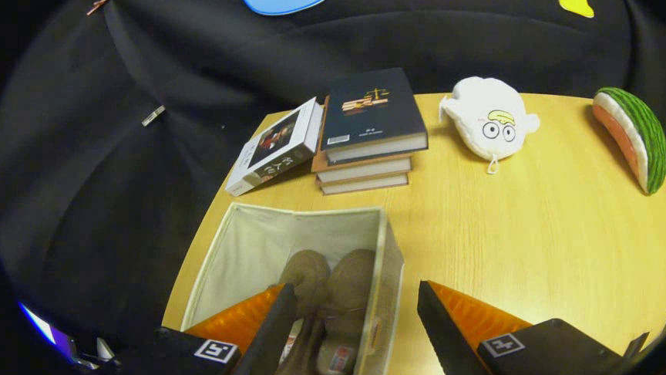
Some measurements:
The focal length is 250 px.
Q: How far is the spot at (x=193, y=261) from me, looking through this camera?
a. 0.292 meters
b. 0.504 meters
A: b. 0.504 meters
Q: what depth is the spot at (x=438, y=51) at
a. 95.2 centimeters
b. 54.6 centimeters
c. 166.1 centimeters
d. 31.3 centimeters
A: b. 54.6 centimeters
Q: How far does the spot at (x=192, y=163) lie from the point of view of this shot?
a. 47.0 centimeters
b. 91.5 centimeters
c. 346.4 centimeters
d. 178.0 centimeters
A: b. 91.5 centimeters
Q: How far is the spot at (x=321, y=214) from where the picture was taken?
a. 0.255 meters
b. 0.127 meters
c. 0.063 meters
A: a. 0.255 meters
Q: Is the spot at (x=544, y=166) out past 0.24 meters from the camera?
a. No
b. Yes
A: b. Yes
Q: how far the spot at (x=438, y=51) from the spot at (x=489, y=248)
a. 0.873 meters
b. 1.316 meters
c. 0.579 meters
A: c. 0.579 meters
